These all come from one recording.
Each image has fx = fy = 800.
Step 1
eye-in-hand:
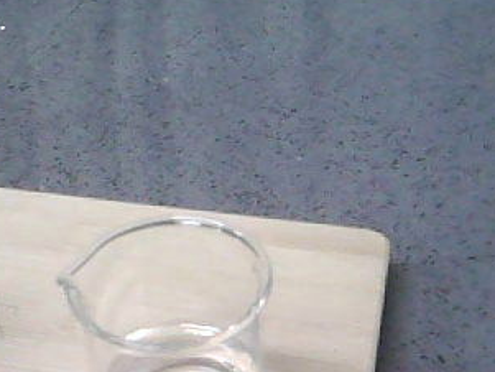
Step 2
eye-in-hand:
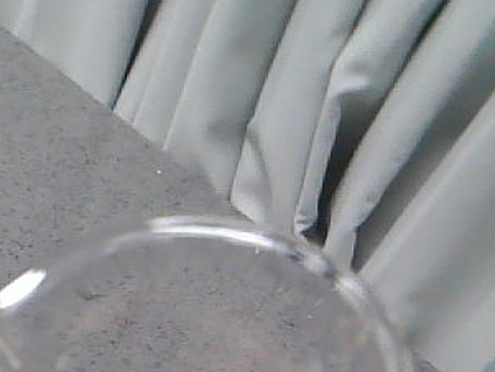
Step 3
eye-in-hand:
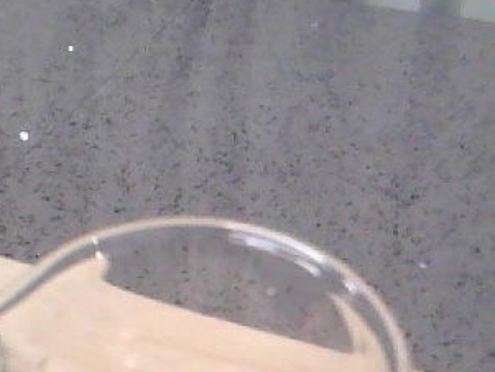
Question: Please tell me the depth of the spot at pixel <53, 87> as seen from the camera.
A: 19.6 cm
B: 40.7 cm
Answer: B

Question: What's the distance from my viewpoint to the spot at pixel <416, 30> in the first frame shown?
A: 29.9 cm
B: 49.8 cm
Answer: B

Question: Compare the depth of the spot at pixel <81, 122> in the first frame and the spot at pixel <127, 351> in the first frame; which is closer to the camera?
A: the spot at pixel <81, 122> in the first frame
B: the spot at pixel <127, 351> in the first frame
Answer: B

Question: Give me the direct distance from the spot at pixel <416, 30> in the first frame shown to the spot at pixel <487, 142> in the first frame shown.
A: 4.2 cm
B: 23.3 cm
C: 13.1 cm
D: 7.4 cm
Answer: C

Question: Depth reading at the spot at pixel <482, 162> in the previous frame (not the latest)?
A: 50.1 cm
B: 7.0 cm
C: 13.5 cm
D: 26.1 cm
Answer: A

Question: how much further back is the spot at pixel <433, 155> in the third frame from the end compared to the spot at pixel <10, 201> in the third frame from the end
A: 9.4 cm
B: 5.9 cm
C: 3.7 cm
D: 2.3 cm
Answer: B

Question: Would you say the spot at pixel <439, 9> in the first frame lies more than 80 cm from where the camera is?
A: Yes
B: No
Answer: B

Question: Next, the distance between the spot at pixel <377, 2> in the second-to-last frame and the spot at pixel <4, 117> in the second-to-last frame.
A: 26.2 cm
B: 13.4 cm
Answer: A

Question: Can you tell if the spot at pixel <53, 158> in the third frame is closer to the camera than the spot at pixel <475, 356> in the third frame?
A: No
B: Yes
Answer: A

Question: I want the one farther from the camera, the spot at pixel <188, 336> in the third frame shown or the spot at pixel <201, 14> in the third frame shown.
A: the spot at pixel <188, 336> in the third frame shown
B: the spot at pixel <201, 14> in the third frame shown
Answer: B

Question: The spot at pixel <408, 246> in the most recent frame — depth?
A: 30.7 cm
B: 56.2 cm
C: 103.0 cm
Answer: A

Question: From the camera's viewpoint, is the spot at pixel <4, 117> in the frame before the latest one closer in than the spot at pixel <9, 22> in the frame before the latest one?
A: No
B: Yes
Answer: B

